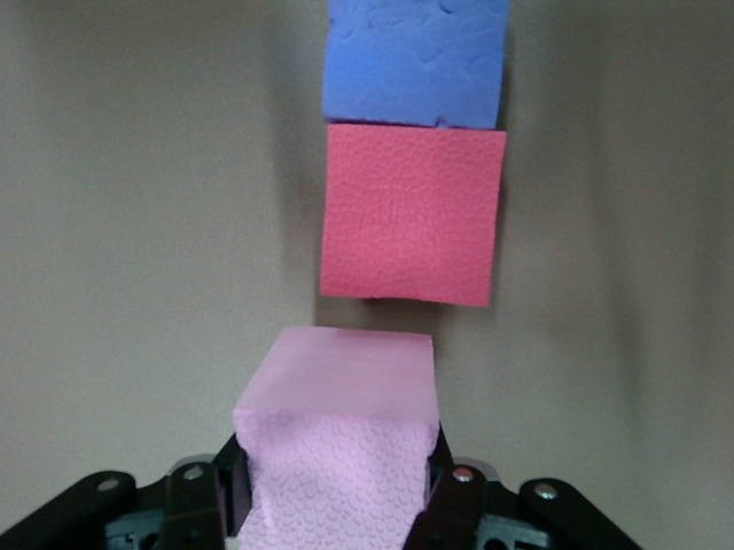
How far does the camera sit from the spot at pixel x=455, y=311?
21.8 cm.
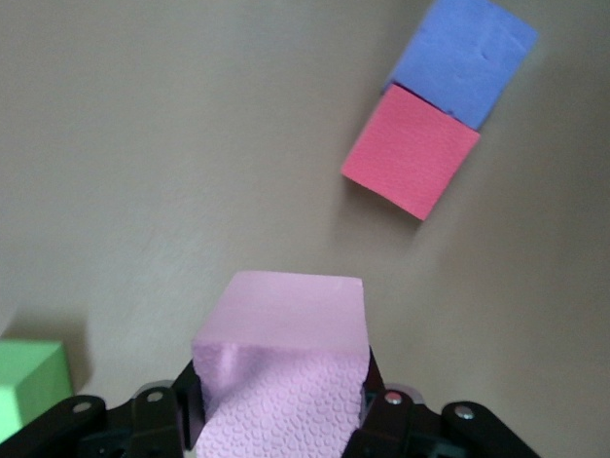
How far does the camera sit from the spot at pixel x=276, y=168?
28.9 cm.
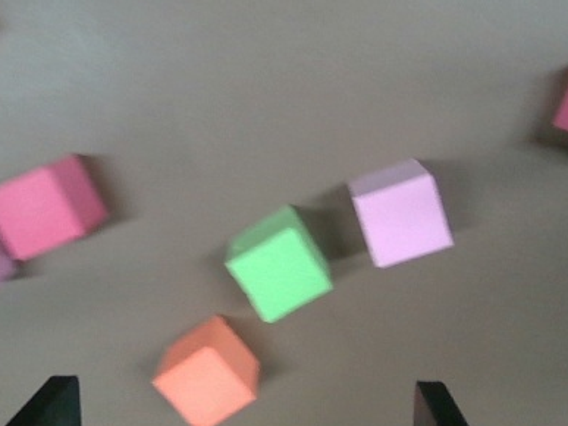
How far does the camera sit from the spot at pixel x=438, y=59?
46.1 cm.
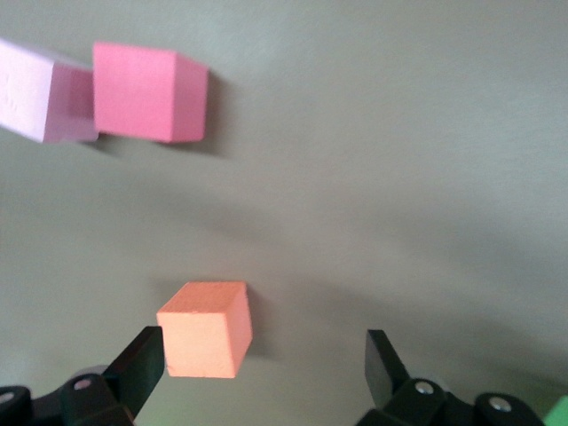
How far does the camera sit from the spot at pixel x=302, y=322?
32.7 cm.
